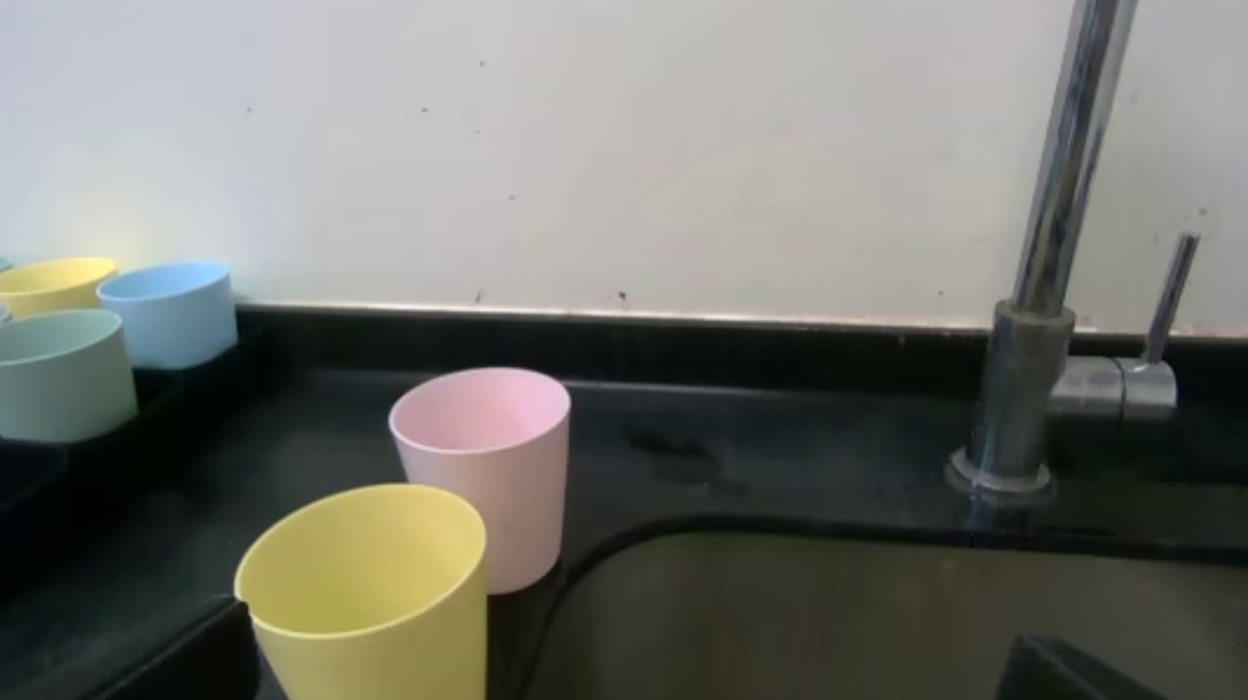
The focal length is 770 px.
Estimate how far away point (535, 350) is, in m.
0.52
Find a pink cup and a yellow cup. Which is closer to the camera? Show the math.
Pink cup: at (481, 417), depth: about 35.3 cm
Yellow cup: at (361, 577), depth: about 27.4 cm
Compare the depths: 27.4 < 35.3
Closer to the camera: yellow cup
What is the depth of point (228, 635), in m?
0.09
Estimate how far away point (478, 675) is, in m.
0.26
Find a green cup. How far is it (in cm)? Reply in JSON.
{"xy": [45, 366], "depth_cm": 38.1}
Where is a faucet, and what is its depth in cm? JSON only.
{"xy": [1043, 382], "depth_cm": 37.0}
